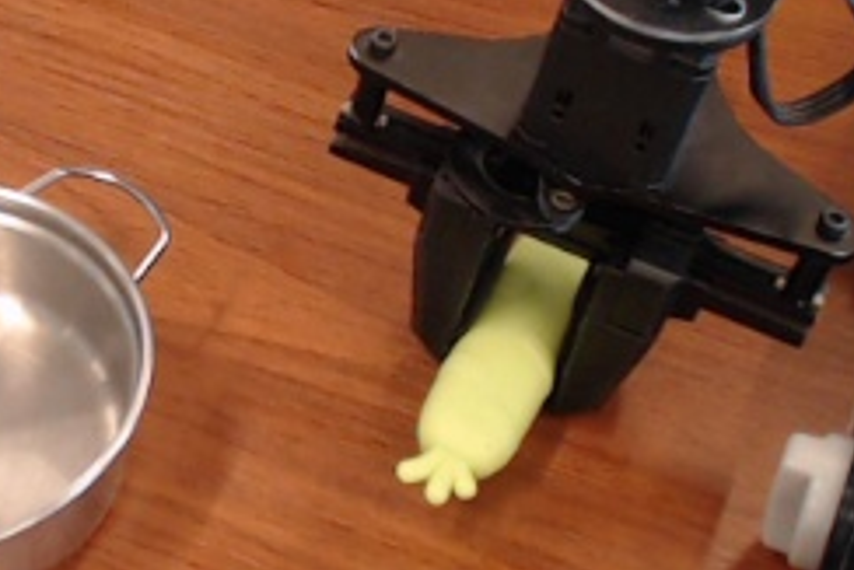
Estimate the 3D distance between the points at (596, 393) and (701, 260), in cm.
4.2
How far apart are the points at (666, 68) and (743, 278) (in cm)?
5.8
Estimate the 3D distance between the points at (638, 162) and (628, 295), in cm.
3.2
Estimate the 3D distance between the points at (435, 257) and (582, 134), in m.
0.048
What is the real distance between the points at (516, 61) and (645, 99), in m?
0.041
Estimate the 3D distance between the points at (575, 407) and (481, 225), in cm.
5.1
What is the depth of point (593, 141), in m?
0.394
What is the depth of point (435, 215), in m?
0.420
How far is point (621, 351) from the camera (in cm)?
42.3
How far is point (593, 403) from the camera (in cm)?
43.9
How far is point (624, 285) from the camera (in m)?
0.410
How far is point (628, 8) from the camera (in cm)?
36.4
